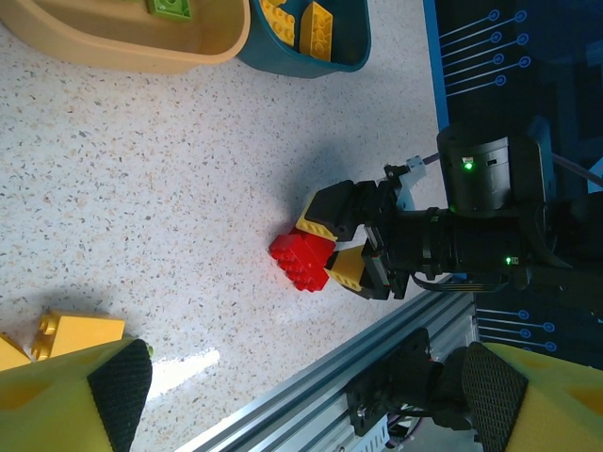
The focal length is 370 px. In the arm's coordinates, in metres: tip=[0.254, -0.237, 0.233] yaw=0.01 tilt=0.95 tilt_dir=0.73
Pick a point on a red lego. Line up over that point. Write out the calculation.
Red lego: at (302, 253)
Where the gripper would land: (70, 296)
Error right in the image ≈ 0.190 m
Error up in the image ≈ 0.032 m
Image right, in the arm's axes = (cos(yaw), sin(yaw)) = (cos(0.01), sin(0.01)) = (1.000, 0.010)
Image up, in the arm's axes = (-sin(yaw), cos(yaw)) = (-0.010, 1.000)
Move = error right * image right + error up * image up = 0.190 * (1.000, 0.010) + 0.032 * (-0.010, 1.000) = (0.190, 0.034) m
Goal = tip + move = (0.254, -0.237) + (0.190, 0.034) = (0.444, -0.203) m
Distance to move = sqrt(0.190^2 + 0.034^2) = 0.193 m
Lined up already (within 0.02 m)? 0.193 >= 0.02, so no
